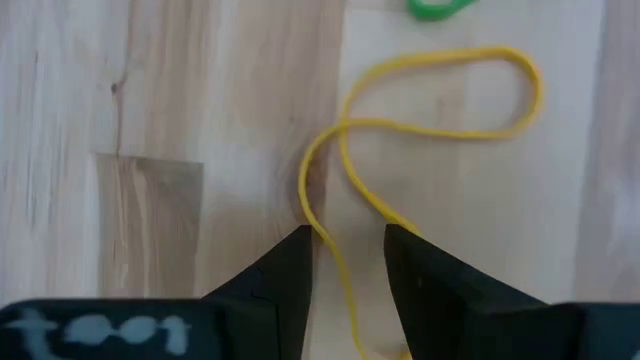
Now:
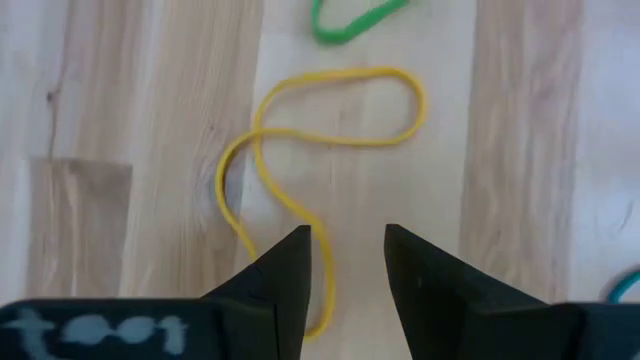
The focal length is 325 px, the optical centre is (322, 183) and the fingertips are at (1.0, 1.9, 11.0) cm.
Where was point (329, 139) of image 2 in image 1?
[425, 131]
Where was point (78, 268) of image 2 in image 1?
[150, 273]
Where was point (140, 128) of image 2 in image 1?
[211, 121]
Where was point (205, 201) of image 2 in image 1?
[284, 200]
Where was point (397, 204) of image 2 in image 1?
[503, 206]
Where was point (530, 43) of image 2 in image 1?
out of view
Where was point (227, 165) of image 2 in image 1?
[310, 162]
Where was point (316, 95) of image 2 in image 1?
[411, 80]
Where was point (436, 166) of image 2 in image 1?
[551, 164]
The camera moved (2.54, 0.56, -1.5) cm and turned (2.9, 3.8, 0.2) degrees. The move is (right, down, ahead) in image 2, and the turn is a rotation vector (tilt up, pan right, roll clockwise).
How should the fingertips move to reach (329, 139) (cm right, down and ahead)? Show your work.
Same point in image 1: (425, 131)
Lens distortion: small
Corrected for the turn = (425, 131) rotated by (-2.9, -3.8, -0.2) degrees = (401, 148)
Shift in x = 401 - 329 = 72 px
Pixels from centre = 401 - 322 = 79 px
Depth = (focal length * move right - pixels from centre * move ahead) / shift = (325 * 2.54 - 79 * (-1.5)) / 72 = (825.5 - (-118.5)) / 72 = 944 / 72 = 13.1 cm
Right of the camera = (x - centre x) * depth / focal length = (329 - 322) * 13.1 / 325 = 0.3 cm
Down from the camera = (y - centre y) * depth / focal length = (139 - 183) * 13.1 / 325 = -1.8 cm
From the fingertips = (right, down, depth) - fingertips = (0.3, -1.8, 13.1) - (1.0, 1.9, 11.0) = (-0.7, -3.7, 2.1) cm
Would the fingertips close on that exact spot? no
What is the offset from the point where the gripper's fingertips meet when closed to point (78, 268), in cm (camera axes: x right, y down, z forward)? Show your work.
Same point in image 1: (150, 273)
Lens distortion: small
Corrected for the turn = (150, 273) rotated by (-2.9, -3.8, -0.2) degrees = (119, 296)
Shift in x = 119 - 78 = 41 px
Pixels from centre = 119 - 322 = -203 px
Depth = (focal length * move right - pixels from centre * move ahead) / shift = (325 * 2.54 - (-203) * (-1.5)) / 41 = (825.5 - 304.5) / 41 = 521 / 41 = 12.7 cm
Right of the camera ≈ -9.7 cm
Down from the camera ≈ 3.4 cm
From the fingertips = (right, down, depth) - fingertips = (-9.7, 3.4, 12.7) - (1.0, 1.9, 11.0) = (-10.7, 1.5, 1.7) cm
Would the fingertips close on that exact spot? no
